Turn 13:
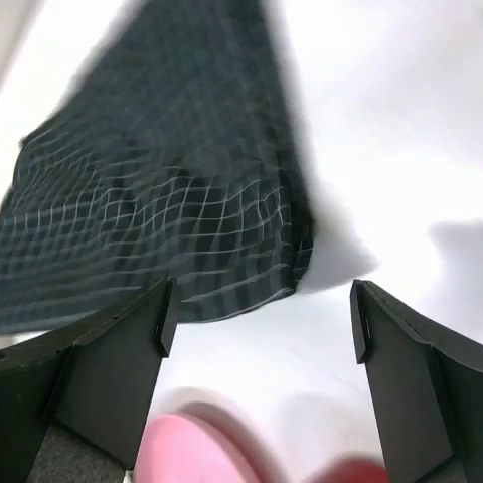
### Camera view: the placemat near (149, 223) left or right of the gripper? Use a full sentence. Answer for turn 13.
Relative to my fingers, the placemat near (149, 223) is on my left.

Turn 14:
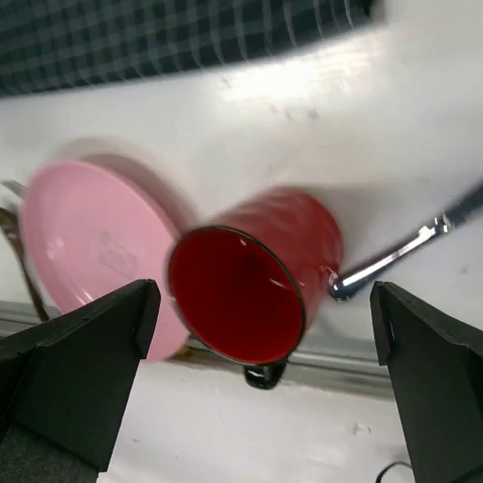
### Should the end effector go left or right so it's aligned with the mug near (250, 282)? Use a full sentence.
Compared with the jaws, the mug near (250, 282) is off to the left.

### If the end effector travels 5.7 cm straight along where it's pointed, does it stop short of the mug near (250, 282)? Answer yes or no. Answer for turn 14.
Yes

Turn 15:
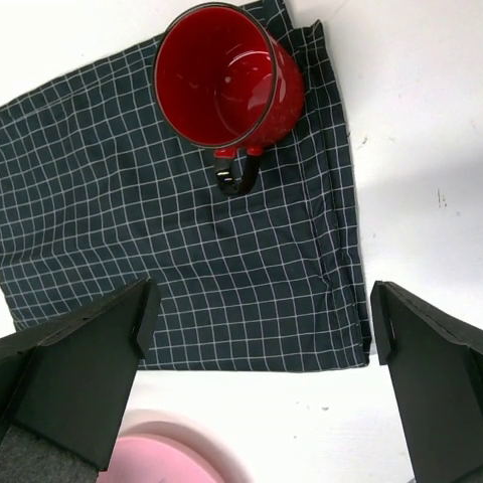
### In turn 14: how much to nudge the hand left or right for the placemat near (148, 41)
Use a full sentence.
The lateral offset of the placemat near (148, 41) from the gripper fingertips is 8.1 cm to the left.

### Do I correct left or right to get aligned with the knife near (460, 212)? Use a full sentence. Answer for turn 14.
With respect to the fingers, the knife near (460, 212) is located on the right.

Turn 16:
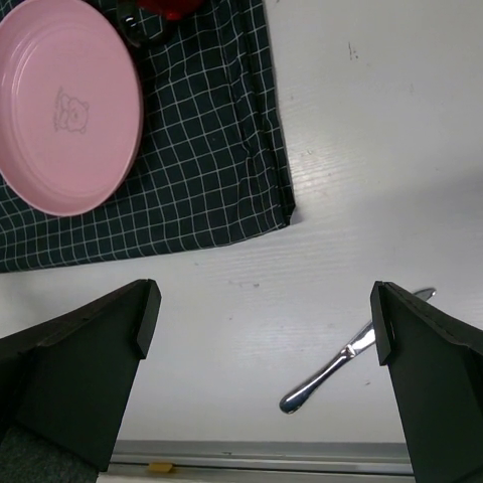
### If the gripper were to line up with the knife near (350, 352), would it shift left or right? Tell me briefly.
The knife near (350, 352) lies to the gripper's right.

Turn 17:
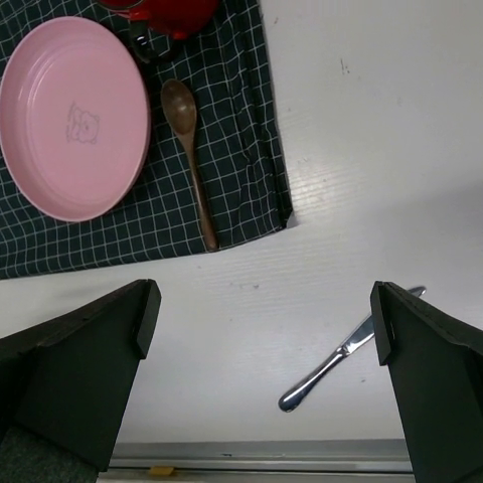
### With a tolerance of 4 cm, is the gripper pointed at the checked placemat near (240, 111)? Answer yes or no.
No

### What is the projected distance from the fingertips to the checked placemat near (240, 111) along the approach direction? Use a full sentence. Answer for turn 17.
The along-axis distance from the fingertips to the checked placemat near (240, 111) works out to 23.4 cm.

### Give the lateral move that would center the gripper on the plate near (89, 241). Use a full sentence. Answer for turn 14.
Measured sideways from the fingers, the position of the plate near (89, 241) is 17.8 cm to the left.

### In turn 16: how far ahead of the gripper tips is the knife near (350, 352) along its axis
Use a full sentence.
The forward distance from the fingertips along the gripper's pointing direction to the knife near (350, 352) is 6.7 cm.

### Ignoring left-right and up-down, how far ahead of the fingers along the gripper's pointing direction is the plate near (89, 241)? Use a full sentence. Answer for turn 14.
Along the gripper's pointing direction, the plate near (89, 241) lies ahead of the fingertips by 16.0 cm.

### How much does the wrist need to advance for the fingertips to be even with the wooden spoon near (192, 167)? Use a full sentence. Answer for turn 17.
Depth-wise, along the approach, the wooden spoon near (192, 167) lies in front of the fingers by 20.9 cm.

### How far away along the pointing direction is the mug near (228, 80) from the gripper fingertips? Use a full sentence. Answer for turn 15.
The forward distance from the fingertips along the gripper's pointing direction to the mug near (228, 80) is 22.7 cm.

